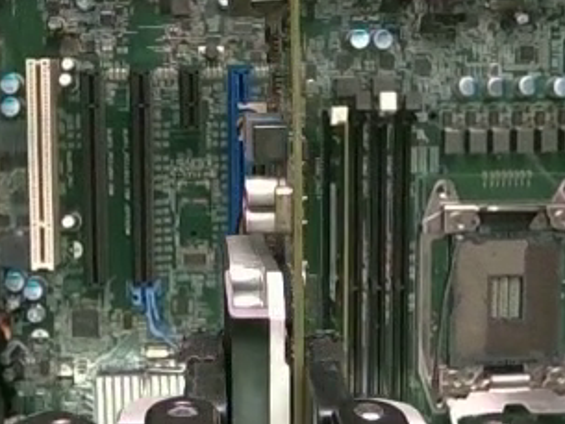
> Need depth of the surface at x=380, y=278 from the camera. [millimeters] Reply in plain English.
Somewhere near 321 mm.
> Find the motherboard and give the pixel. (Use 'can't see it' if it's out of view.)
x=167, y=186
